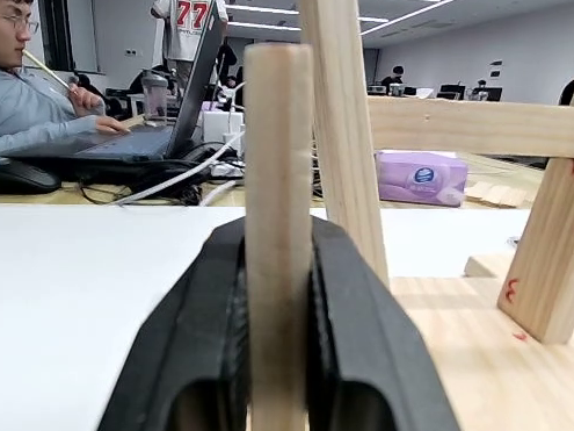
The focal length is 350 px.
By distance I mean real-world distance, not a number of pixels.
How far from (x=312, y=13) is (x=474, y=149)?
0.09m

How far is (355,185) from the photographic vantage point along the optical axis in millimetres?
150

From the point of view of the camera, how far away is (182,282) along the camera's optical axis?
68 mm

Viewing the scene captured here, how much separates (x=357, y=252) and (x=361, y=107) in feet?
0.28

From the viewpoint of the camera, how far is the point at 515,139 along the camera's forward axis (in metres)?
0.16

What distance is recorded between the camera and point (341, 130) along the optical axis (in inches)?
5.66

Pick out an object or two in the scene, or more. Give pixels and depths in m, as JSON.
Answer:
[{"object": "loose leg", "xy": [276, 218], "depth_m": 0.065}]

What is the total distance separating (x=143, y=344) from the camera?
0.06 metres

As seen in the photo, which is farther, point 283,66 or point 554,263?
point 554,263

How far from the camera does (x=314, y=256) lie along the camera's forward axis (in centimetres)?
7.4

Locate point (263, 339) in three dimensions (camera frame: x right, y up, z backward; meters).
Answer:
(-0.005, -0.025, -0.069)

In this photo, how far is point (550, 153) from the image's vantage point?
0.17m

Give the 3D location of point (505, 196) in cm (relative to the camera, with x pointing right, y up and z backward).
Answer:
(31.0, 2.6, -50.6)

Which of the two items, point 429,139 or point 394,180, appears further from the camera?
point 394,180

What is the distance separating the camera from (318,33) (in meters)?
0.13

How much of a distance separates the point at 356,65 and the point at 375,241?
74 mm
